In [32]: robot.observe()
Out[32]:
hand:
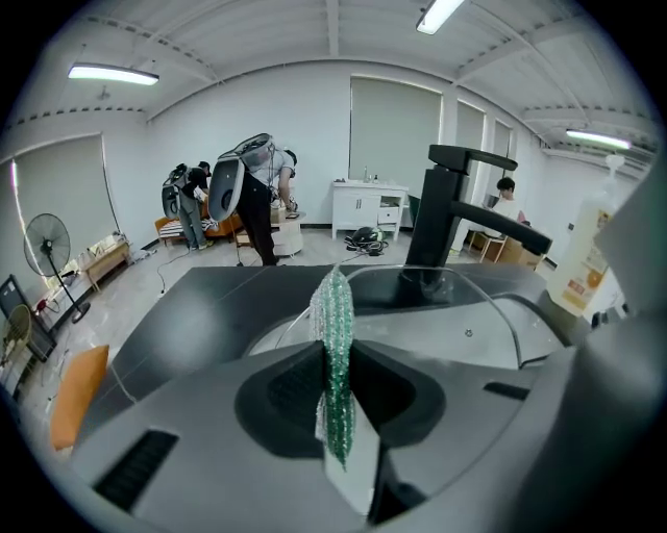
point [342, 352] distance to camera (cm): 9.1
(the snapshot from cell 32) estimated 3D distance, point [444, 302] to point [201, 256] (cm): 247.6
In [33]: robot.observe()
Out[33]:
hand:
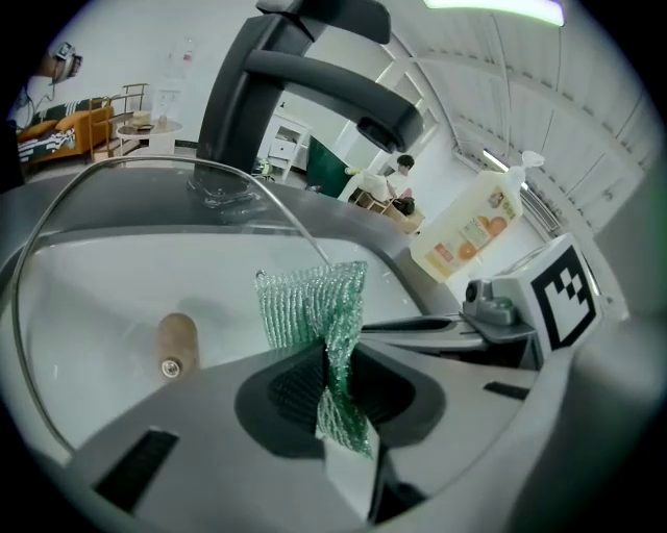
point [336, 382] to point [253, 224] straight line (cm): 14.1
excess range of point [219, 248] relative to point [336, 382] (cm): 2.3
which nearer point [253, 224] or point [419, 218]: point [253, 224]
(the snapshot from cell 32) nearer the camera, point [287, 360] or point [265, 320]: point [287, 360]
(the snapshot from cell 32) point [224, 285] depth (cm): 19.9
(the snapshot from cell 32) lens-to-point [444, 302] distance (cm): 17.5
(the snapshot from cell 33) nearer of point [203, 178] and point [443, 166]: point [203, 178]
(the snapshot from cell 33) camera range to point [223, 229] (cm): 11.0
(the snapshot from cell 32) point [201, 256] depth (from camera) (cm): 174.1
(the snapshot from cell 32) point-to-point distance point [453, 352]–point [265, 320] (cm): 21.4
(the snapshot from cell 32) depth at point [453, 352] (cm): 13.8
